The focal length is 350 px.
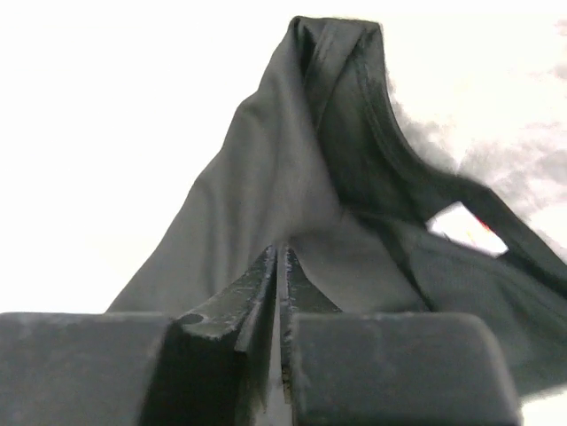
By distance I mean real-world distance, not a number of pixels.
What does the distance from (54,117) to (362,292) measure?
198 millimetres

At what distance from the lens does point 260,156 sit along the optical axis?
17.7 cm

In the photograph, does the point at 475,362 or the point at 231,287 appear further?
the point at 231,287

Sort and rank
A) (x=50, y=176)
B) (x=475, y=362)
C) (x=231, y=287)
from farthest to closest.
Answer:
(x=50, y=176)
(x=231, y=287)
(x=475, y=362)

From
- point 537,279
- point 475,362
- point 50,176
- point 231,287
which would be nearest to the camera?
point 475,362

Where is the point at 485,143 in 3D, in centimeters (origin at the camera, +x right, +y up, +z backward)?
(8.4, 2.9, -14.9)

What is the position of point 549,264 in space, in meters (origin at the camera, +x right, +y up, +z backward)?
(0.119, -0.024, -0.158)

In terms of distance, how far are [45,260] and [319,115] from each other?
219mm

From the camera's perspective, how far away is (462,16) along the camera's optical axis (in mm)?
133

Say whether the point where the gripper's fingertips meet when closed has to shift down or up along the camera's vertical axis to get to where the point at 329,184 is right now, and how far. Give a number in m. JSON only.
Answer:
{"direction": "up", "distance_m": 0.032}

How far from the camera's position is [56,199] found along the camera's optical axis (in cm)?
21.9

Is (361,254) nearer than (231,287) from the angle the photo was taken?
No

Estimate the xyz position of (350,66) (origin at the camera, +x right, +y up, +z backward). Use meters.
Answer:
(0.026, 0.063, -0.151)

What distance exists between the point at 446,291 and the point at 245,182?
11.7 cm

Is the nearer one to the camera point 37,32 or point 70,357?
point 70,357

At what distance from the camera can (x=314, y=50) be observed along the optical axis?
152mm

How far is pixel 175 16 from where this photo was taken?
158 mm

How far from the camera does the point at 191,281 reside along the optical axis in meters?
0.218

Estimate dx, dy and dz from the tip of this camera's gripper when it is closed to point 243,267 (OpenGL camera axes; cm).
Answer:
(-2.2, -1.4, -5.5)

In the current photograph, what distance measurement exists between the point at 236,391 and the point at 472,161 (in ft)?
0.459

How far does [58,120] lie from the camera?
0.640 feet

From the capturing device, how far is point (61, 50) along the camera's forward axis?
7.00 inches

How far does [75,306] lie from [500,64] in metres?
0.301

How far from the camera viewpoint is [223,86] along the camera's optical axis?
0.543 ft

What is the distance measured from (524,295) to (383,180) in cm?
8.6

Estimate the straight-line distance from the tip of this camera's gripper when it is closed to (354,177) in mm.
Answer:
56

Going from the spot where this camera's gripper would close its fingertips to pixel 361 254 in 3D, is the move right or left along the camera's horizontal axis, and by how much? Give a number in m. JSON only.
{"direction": "right", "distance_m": 0.043}
